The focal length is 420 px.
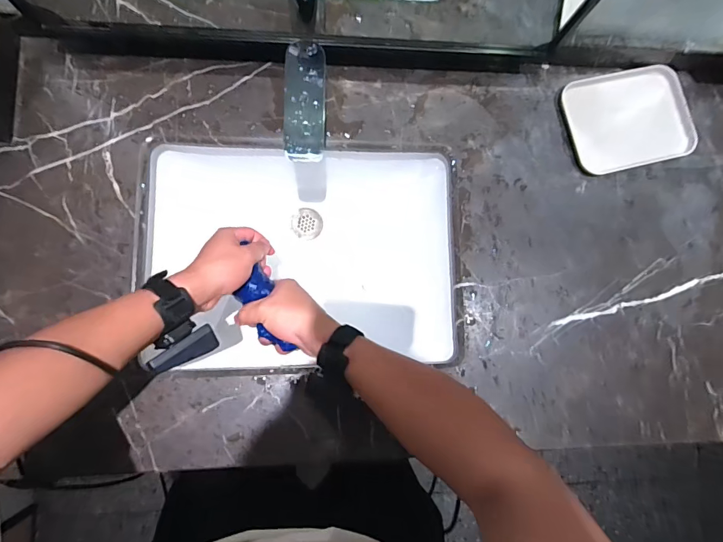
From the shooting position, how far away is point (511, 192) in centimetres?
62.2

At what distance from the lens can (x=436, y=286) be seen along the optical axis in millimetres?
677

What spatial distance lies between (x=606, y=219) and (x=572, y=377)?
0.802ft

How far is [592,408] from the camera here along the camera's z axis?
1.980ft

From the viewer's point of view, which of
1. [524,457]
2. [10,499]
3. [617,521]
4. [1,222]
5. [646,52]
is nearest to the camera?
[524,457]

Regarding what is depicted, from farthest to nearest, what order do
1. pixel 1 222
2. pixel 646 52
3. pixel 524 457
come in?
pixel 646 52, pixel 1 222, pixel 524 457

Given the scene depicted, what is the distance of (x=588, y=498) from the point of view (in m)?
1.481

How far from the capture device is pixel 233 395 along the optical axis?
0.542 meters

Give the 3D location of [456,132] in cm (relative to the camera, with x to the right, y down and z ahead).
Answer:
(14.2, -20.8, 62.3)

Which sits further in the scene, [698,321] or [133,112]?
[698,321]

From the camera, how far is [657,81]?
657 mm

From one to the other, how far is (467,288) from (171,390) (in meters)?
0.422

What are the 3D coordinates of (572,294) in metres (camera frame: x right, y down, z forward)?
(0.313, 0.034, 0.615)

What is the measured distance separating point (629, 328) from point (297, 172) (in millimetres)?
578

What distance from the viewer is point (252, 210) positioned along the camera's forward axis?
74.6 cm

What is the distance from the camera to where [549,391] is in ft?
1.949

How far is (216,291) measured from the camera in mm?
458

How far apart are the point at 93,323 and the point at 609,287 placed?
658 mm

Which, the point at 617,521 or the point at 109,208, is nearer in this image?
the point at 109,208

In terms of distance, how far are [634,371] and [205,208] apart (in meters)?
0.725

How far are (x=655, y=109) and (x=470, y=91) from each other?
0.306 meters

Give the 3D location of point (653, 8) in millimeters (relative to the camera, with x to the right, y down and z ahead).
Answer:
(389, -350, 552)

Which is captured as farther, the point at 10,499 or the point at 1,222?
the point at 10,499
